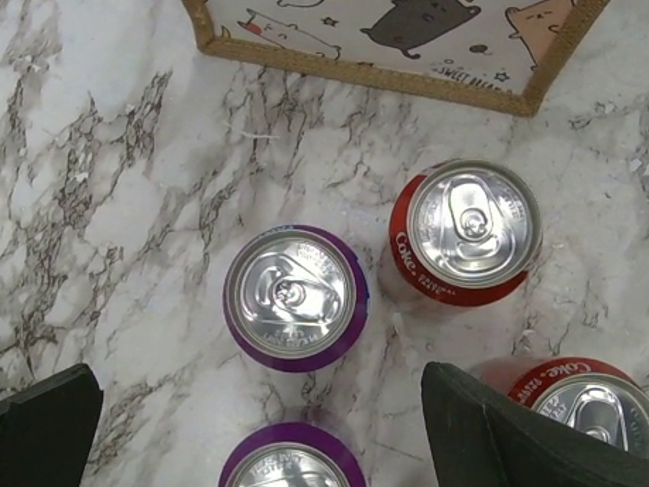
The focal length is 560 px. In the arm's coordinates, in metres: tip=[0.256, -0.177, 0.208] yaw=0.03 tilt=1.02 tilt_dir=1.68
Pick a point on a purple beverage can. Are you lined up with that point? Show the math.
Purple beverage can: at (291, 483)
Spot straight below the gripper: (295, 379)
Gap right in the picture ≈ -0.001 m
Gap up in the picture ≈ -0.041 m
Picture right, in the arm's axes = (cos(yaw), sin(yaw)) = (cos(0.03), sin(0.03)) = (1.000, 0.030)
Picture up, in the arm's axes = (-sin(yaw), cos(yaw)) = (-0.030, 1.000)
Move = gap right × picture right + gap up × picture up = -0.001 × (1.000, 0.030) + (-0.041) × (-0.030, 1.000) = (0.000, -0.041) m
Target = tip + move = (0.256, -0.177) + (0.000, -0.041) = (0.256, -0.218) m
Length of the move = √(0.000² + (-0.041)²) = 0.041 m
Lined up (within 0.02 m)? 0.041 ≥ 0.02, so no
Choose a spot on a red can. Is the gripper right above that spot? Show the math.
Red can: at (465, 225)
Spot straight below the gripper: (295, 379)
Gap right in the picture ≈ 0.072 m
Gap up in the picture ≈ 0.061 m
Picture right, in the arm's axes = (cos(yaw), sin(yaw)) = (cos(0.03), sin(0.03)) = (1.000, 0.030)
Picture up, in the arm's axes = (-sin(yaw), cos(yaw)) = (-0.030, 1.000)
Move = gap right × picture right + gap up × picture up = 0.072 × (1.000, 0.030) + 0.061 × (-0.030, 1.000) = (0.070, 0.063) m
Target = tip + move = (0.256, -0.177) + (0.070, 0.063) = (0.326, -0.114) m
Length of the move = √(0.070² + 0.063²) = 0.094 m
Lined up (within 0.02 m)? 0.094 ≥ 0.02, so no
